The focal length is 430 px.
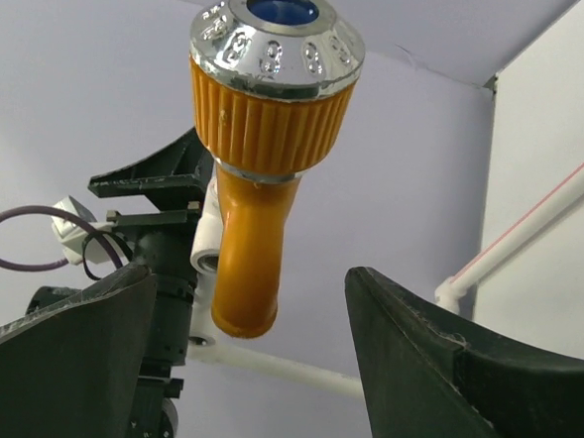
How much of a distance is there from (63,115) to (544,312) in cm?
71.9

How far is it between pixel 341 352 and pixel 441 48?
541 mm

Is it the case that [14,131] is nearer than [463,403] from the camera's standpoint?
No

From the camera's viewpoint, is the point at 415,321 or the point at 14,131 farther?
the point at 14,131

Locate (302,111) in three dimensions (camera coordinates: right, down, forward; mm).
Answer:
(2, -23, 92)

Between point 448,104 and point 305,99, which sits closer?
point 305,99

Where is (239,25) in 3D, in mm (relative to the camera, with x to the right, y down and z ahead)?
(-11, -39, 86)

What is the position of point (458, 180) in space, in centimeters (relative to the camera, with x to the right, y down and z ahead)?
(29.5, -6.8, 78.7)

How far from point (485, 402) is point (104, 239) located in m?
0.34

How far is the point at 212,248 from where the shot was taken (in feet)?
0.94

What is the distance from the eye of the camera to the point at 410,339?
94 mm

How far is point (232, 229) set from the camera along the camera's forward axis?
0.12m

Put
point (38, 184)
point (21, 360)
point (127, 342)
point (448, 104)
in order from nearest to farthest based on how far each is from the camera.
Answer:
point (21, 360), point (127, 342), point (38, 184), point (448, 104)

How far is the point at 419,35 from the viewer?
747mm

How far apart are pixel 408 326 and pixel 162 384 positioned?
0.27 meters

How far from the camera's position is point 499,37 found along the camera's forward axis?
0.71 m

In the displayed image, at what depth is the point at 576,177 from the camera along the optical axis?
491 millimetres

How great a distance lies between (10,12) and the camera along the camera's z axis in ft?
2.23

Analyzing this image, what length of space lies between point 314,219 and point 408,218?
0.16m

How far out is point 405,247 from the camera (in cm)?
72.7

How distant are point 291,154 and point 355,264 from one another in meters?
0.61

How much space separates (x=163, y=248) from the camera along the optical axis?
34.1cm

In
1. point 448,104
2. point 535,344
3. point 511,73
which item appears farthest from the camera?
point 448,104
